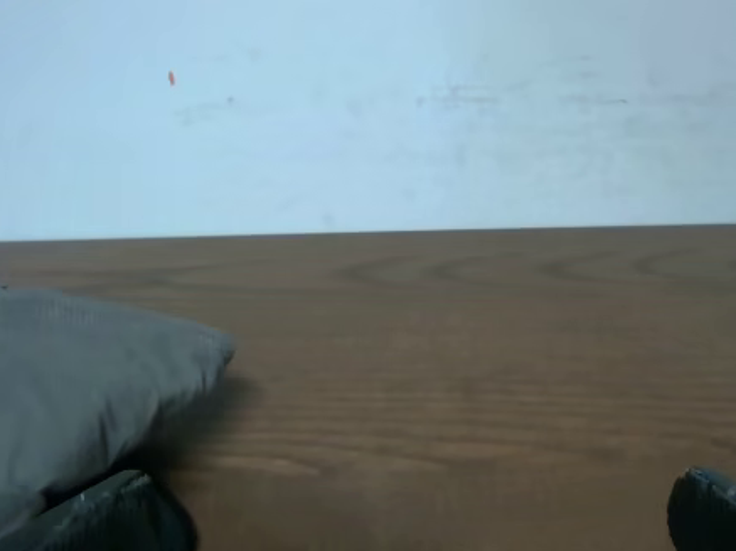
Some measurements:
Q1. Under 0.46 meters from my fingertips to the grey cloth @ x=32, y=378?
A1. Yes

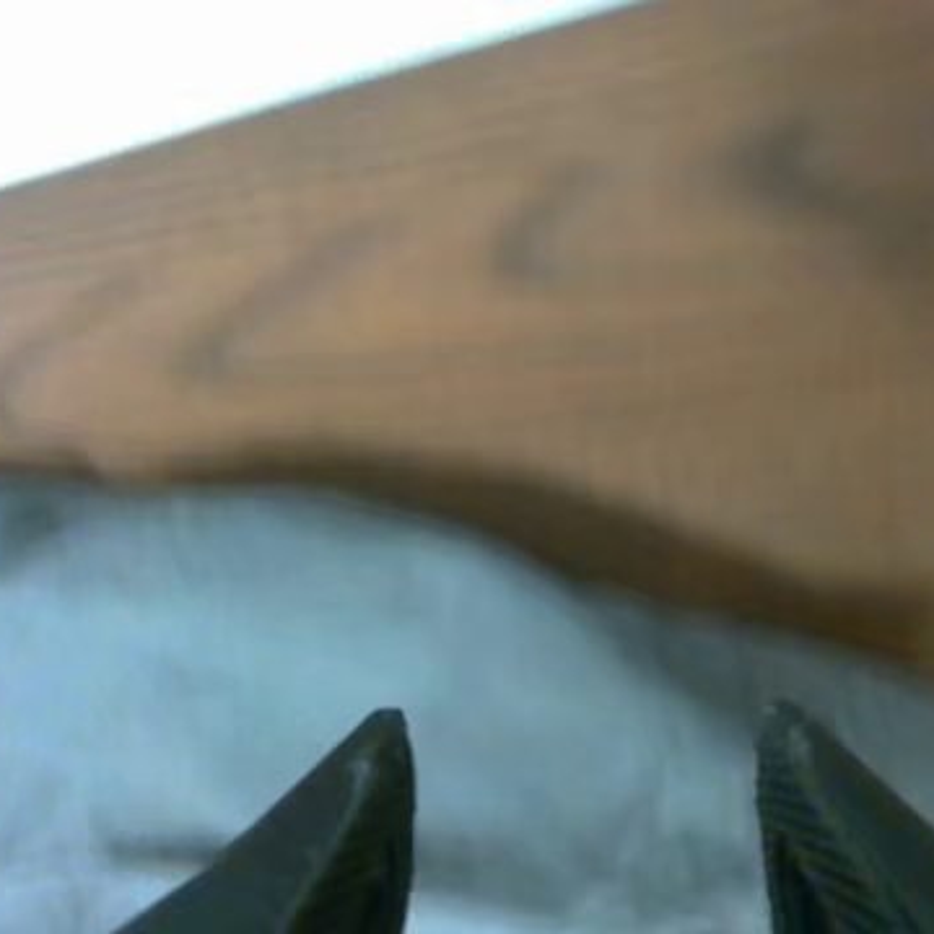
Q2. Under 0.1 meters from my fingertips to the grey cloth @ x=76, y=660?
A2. No

